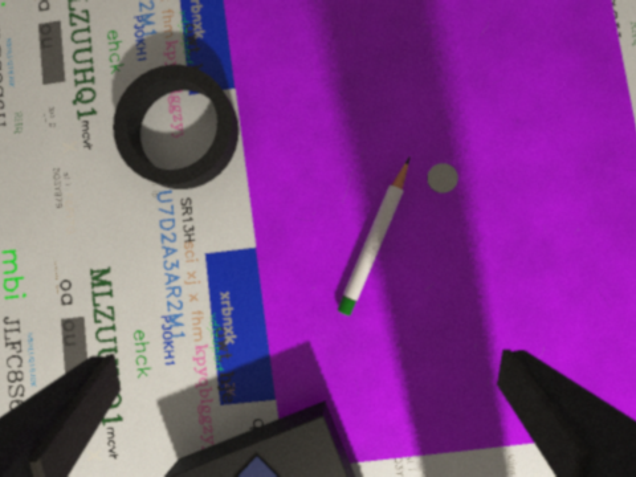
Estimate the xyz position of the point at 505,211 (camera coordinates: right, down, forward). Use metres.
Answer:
(0.154, -0.022, 0.355)

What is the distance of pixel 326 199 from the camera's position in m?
0.36

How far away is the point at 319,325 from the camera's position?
35.8 cm

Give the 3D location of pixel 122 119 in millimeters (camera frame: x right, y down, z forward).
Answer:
(-163, -99, 354)

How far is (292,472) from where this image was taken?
0.32m

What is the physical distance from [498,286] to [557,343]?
6.3cm

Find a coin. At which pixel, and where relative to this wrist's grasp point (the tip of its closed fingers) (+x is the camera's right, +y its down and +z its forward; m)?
(441, 178), offset (0.105, -0.084, 0.247)

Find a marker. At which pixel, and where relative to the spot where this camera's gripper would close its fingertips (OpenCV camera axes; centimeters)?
(372,243), offset (4.7, -3.0, 23.7)

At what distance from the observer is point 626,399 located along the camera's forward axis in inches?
13.47

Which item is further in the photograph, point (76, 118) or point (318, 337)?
point (76, 118)

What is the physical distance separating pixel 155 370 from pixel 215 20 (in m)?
0.31

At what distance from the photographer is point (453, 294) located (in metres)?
0.35

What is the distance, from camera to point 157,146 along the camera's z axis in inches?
14.79

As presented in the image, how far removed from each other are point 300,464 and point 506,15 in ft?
1.31

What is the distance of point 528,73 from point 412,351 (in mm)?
251

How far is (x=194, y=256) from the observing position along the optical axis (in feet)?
1.21

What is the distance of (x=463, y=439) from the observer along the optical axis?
1.138 feet
